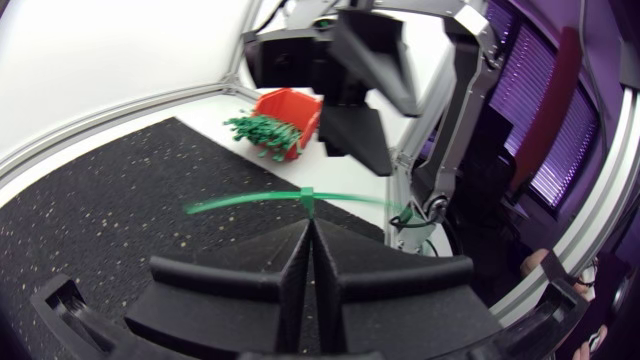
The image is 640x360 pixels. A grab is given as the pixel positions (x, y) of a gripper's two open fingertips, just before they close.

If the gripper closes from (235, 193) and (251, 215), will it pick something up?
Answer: Yes

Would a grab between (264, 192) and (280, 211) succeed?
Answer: No

